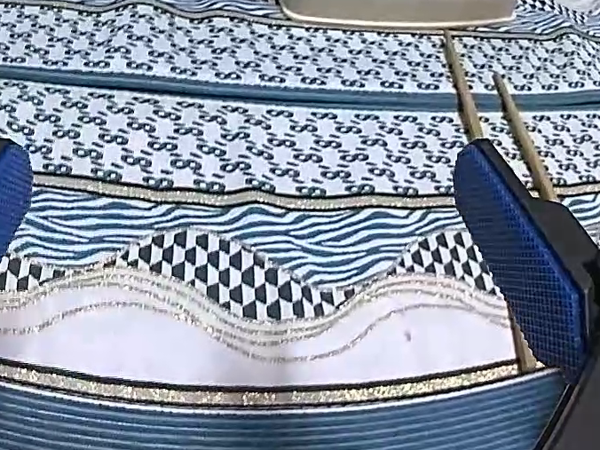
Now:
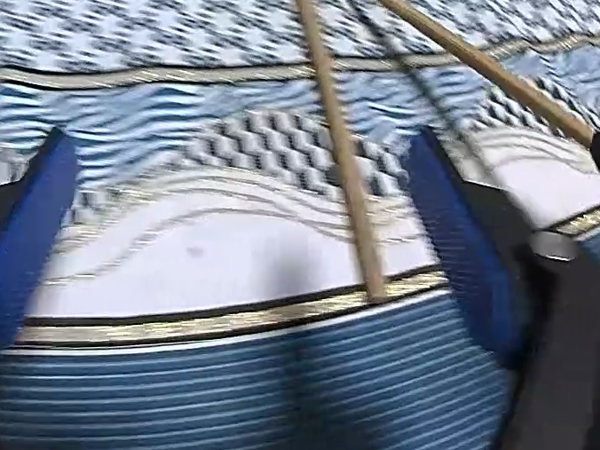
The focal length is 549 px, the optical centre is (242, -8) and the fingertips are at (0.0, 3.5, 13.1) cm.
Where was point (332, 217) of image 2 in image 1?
[499, 310]
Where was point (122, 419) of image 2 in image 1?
out of view
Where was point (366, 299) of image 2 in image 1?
[519, 369]
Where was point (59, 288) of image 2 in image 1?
[310, 363]
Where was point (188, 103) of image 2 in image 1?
[397, 224]
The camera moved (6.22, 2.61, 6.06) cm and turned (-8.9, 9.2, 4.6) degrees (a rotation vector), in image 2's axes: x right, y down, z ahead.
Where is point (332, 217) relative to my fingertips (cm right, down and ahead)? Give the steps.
Same point in image 1: (499, 310)
Lens distortion: too large to triangulate
Depth by eye: about 17.7 cm
Right of the camera: about 3.1 cm
Down from the camera: about 7.8 cm
From the fingertips = (right, down, depth) - fingertips = (3.1, 7.8, 17.7) - (0.0, 3.5, 13.1) = (3.1, 4.3, 4.6) cm
Would closing now pinch that exact spot? no
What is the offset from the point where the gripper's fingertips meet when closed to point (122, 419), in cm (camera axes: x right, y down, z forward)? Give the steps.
Same point in image 1: out of view, so can't triangulate
Depth by eye: about 11.6 cm
Right of the camera: about -3.3 cm
Down from the camera: about 11.9 cm
From the fingertips = (right, down, depth) - fingertips = (-3.3, 11.9, 11.6) - (0.0, 3.5, 13.1) = (-3.3, 8.4, -1.5) cm
Would closing now pinch that exact spot? no
